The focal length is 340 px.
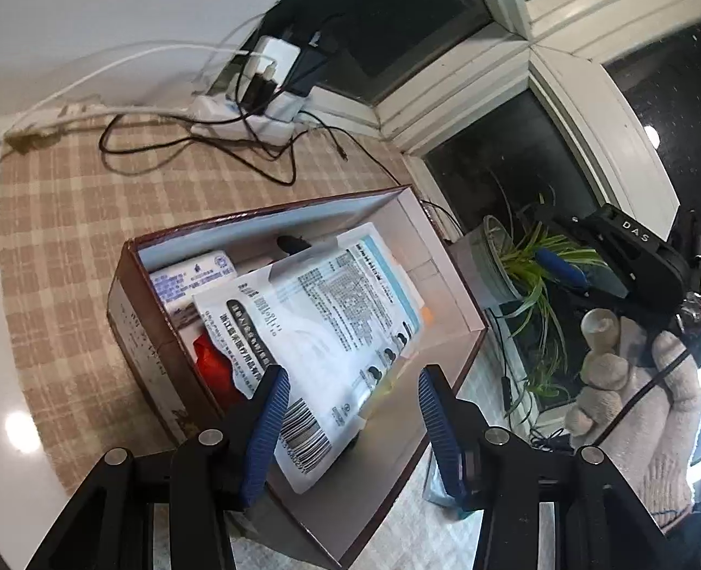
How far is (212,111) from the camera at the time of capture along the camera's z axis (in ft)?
0.90

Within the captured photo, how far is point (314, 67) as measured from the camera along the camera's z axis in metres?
0.33

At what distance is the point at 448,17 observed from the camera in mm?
386

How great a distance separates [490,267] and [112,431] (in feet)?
1.58

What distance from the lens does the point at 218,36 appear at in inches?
8.84

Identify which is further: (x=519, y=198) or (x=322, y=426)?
(x=519, y=198)

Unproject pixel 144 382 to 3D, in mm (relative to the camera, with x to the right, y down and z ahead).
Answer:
(-125, 58, 169)

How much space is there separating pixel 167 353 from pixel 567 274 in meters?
0.30

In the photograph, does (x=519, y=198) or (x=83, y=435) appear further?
(x=519, y=198)

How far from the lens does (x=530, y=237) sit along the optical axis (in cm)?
48.5

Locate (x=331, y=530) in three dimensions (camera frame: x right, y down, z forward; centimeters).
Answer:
(-1.1, 13.8, 15.2)

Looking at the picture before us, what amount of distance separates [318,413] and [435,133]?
1.948 ft

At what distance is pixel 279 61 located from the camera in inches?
11.78

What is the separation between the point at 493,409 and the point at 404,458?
0.40 metres

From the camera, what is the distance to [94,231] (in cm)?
19.1

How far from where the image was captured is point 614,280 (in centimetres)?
48.6

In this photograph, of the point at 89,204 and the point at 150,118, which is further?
the point at 150,118

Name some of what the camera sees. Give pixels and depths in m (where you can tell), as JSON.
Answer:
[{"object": "beige checked cloth", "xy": [62, 208]}, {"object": "box", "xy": [143, 327], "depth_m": 0.136}, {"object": "power strip", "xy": [255, 122], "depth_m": 0.310}, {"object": "white pouch", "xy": [317, 316], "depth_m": 0.210}]
